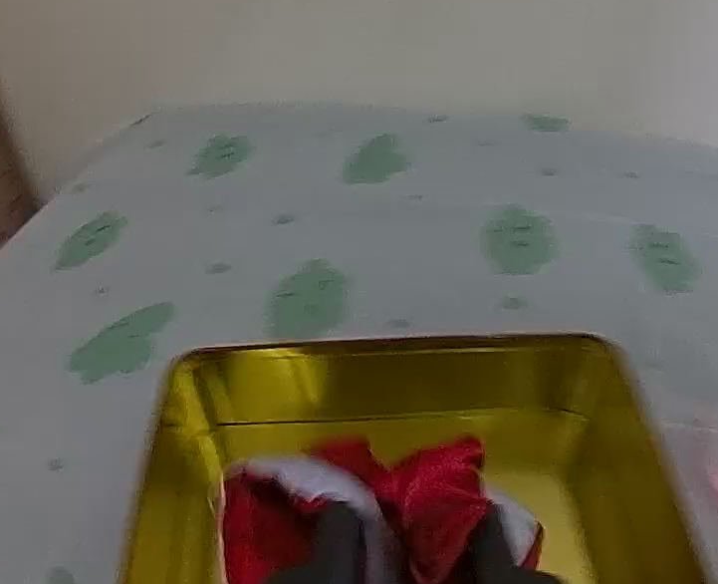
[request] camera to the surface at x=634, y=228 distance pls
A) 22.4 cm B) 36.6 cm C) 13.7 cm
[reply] B
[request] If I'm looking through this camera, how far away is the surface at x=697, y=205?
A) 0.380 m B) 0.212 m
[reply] A
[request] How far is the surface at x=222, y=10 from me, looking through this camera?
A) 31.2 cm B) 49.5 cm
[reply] B
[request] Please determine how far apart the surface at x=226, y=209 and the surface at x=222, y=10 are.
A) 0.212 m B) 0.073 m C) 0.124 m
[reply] A
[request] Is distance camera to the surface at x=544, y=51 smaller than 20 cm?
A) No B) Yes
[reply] A
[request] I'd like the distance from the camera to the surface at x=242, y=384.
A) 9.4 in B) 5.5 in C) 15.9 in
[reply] A
